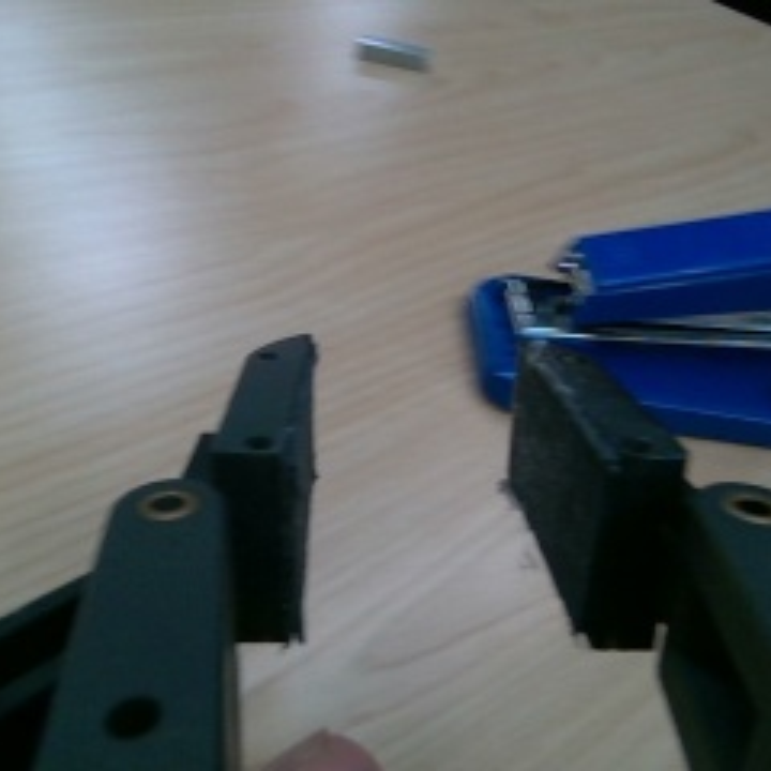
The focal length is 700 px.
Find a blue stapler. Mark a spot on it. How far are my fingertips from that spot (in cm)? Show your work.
Where the fingertips would meet: pixel (409, 398), depth ≈ 11.2 cm
Blue stapler: pixel (727, 310), depth ≈ 18.1 cm
Forward = object depth − fingertip depth = 18.1 − 11.2 = 6.9 cm
Right of the fingertips ≈ 9.0 cm
Down from the fingertips ≈ -2.2 cm
Distance = √(forward² + right² + down²) = √(6.9² + 9.0² + (-2.2)²) = 11.6 cm
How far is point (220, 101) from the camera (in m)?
0.30
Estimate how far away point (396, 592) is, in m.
0.15
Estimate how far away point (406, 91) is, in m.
0.34
